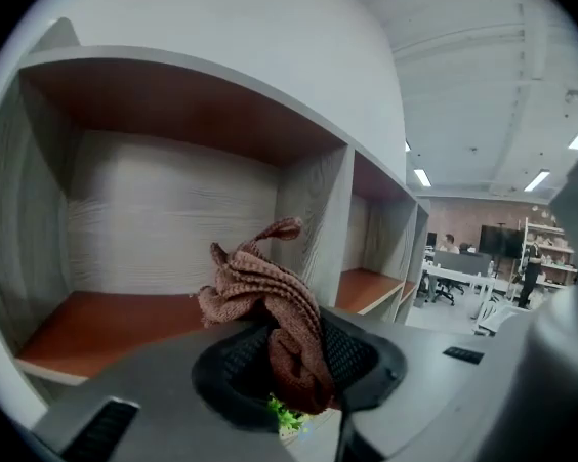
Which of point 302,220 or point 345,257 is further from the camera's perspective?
point 345,257

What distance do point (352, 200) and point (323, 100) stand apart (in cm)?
25.1

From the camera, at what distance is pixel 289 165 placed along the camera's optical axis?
228mm

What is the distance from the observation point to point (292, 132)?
0.455 ft

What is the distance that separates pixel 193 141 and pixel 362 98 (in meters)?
0.512

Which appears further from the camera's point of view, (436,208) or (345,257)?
(436,208)

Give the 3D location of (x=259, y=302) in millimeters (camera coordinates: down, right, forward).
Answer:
(45, -18, 91)

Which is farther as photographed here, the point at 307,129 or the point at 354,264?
the point at 354,264

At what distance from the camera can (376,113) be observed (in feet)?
1.389

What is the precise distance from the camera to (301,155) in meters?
0.189

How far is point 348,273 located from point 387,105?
713 millimetres

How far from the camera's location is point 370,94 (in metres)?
0.399

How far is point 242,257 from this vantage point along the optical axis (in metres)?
0.095

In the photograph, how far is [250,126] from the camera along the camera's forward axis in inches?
5.31

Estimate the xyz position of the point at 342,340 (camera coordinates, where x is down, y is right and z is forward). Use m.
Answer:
(0.059, 0.028, 0.070)

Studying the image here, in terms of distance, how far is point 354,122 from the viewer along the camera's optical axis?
35.5 cm

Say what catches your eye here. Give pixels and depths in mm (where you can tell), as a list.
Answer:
- red shelf (113, 322)
- brown cloth (269, 298): 88 mm

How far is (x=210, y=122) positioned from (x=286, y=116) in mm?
77
